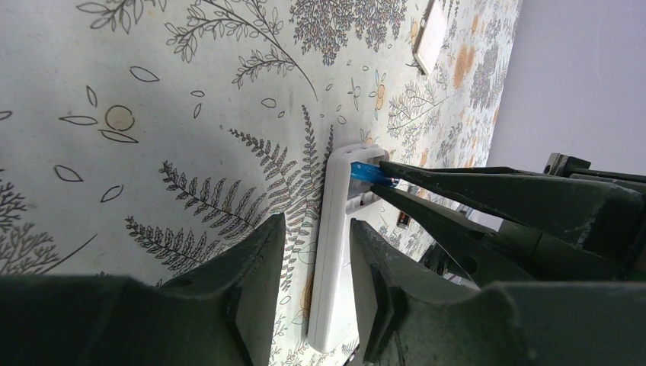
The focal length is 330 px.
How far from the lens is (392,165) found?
18.6cm

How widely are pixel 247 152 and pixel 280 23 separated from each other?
0.05 meters

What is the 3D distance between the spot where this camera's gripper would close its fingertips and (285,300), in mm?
60

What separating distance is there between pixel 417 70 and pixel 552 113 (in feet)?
1.78

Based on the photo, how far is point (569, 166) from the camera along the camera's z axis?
0.546 feet

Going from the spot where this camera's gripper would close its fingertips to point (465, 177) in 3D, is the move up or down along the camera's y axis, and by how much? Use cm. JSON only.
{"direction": "up", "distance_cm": 2.3}

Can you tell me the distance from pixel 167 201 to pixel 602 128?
770 millimetres

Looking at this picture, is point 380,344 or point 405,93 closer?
point 380,344

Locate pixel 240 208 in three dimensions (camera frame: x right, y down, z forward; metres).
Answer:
(-0.035, 0.009, 0.137)

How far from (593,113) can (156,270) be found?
0.77 meters

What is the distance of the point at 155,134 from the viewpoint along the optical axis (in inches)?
3.90

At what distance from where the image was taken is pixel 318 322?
20.4 cm

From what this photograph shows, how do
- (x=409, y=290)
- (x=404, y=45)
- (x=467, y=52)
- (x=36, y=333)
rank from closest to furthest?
(x=36, y=333)
(x=409, y=290)
(x=404, y=45)
(x=467, y=52)

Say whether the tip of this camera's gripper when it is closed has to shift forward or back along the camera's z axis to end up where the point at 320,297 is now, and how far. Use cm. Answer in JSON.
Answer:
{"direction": "forward", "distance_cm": 4.9}

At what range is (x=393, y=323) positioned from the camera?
0.202 feet

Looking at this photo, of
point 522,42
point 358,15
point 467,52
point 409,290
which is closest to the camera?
point 409,290

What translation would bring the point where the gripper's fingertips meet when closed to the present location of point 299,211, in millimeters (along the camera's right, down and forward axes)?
(-11, -6, 23)

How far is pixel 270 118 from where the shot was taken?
5.45 inches

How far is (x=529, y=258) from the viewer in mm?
148

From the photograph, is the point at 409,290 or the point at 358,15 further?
the point at 358,15

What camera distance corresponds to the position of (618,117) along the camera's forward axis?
590 millimetres

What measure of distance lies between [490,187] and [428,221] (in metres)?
0.04

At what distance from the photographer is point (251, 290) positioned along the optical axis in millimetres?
77

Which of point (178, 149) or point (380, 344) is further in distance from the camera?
point (178, 149)

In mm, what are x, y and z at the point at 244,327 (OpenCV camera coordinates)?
(-17, 30, 69)

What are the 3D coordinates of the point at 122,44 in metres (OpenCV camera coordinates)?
(-0.053, -0.037, 0.086)
